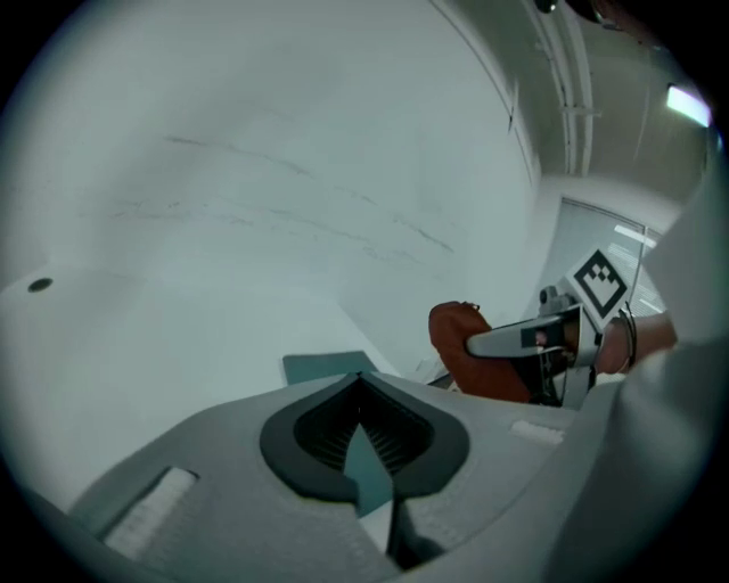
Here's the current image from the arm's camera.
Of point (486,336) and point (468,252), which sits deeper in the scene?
point (468,252)

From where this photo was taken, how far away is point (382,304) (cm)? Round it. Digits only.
64

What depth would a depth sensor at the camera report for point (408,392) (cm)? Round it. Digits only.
7

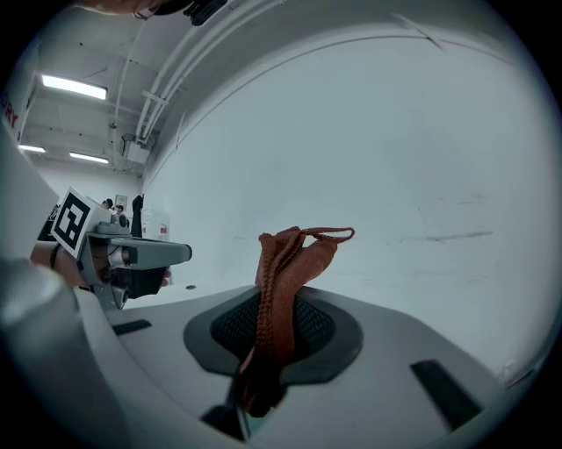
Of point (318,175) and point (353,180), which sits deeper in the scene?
point (318,175)

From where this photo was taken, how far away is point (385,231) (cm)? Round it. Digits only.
32

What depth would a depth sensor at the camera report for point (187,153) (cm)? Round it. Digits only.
108

